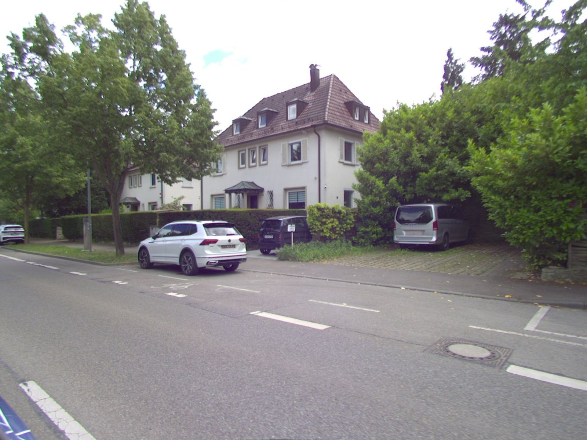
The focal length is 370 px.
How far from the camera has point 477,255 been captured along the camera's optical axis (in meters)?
13.2

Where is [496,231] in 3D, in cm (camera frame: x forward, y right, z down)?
(1770, 965, 54)

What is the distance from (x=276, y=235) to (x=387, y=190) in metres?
5.56

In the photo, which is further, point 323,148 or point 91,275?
point 323,148

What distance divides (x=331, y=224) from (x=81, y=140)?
10.1 metres

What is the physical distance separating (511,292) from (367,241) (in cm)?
858

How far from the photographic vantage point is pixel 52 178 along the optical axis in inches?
963

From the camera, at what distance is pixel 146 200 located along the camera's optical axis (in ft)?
118

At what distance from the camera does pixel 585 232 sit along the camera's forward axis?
7.77 m

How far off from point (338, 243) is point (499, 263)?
5667 millimetres

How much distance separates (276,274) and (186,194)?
26234mm

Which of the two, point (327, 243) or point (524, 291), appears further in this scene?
point (327, 243)

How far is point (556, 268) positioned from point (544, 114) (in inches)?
130

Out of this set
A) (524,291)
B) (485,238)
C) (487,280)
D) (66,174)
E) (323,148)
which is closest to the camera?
(524,291)

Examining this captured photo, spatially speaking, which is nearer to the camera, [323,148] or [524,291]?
[524,291]

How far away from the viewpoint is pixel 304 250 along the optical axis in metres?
13.2

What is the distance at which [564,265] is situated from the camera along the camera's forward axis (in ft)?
27.7

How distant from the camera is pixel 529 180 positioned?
806 cm

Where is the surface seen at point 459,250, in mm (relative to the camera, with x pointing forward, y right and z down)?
(14541, 6490, 1186)

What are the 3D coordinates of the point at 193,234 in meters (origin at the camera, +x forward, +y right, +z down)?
(11.01, -3.04, 0.44)

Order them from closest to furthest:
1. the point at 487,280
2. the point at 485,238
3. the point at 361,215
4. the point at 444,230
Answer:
the point at 487,280, the point at 444,230, the point at 361,215, the point at 485,238

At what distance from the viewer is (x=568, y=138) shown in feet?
24.1

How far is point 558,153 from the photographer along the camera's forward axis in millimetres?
7296
